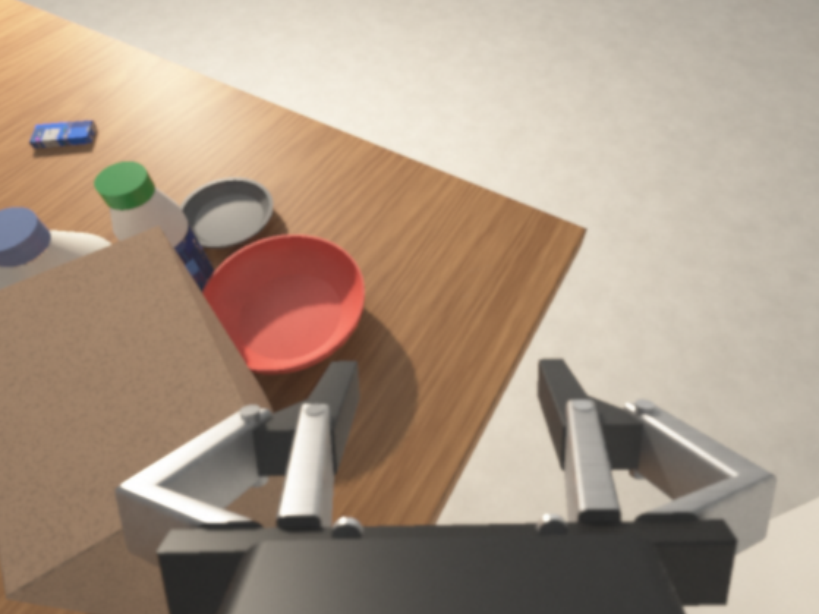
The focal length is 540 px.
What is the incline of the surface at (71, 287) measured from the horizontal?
About 0°.

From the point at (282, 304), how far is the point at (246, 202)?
About 120 mm.

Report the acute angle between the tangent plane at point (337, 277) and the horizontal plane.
About 37°.

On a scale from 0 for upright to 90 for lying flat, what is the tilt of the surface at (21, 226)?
About 90°.

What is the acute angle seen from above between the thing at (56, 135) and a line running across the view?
About 8°.

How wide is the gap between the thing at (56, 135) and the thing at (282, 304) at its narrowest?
About 243 mm.

